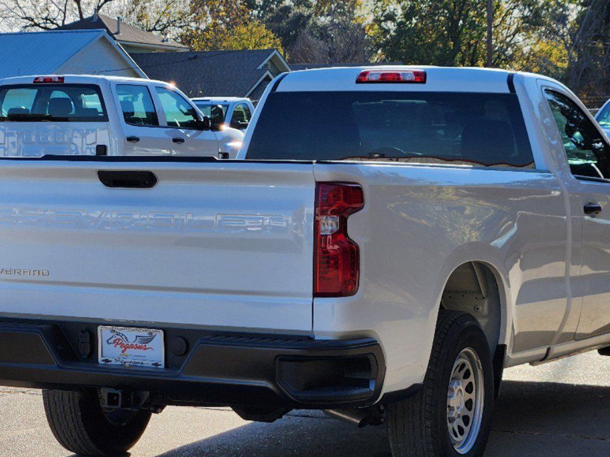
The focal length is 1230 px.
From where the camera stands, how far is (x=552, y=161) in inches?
264

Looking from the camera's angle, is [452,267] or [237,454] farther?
[237,454]

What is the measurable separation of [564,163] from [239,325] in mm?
2634

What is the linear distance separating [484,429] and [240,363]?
5.22 ft

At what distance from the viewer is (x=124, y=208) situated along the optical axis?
205 inches

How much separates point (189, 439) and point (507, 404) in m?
2.21

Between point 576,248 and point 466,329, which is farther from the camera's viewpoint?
point 576,248

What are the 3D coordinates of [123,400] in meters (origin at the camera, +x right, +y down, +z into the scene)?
(-0.81, 0.77, 5.49)

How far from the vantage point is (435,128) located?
269 inches

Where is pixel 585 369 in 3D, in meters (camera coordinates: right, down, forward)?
(2.10, 1.06, 9.23)

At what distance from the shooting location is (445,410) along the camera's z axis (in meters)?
5.52

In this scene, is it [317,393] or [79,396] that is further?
[79,396]

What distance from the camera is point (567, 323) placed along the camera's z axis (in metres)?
6.85

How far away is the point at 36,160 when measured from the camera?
5.39 meters

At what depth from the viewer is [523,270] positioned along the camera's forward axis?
20.4 feet

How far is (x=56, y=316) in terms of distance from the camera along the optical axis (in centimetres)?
536

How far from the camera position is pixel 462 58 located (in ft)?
262

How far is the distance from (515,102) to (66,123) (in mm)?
10263

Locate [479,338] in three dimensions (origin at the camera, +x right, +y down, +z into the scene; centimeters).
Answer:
(82, 52, 580)

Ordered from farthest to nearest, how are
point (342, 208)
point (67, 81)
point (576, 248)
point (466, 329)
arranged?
point (67, 81) → point (576, 248) → point (466, 329) → point (342, 208)

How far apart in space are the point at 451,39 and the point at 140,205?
76.1 meters

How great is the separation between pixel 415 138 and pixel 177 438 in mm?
2139

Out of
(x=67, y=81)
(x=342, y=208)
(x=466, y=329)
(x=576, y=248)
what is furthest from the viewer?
(x=67, y=81)
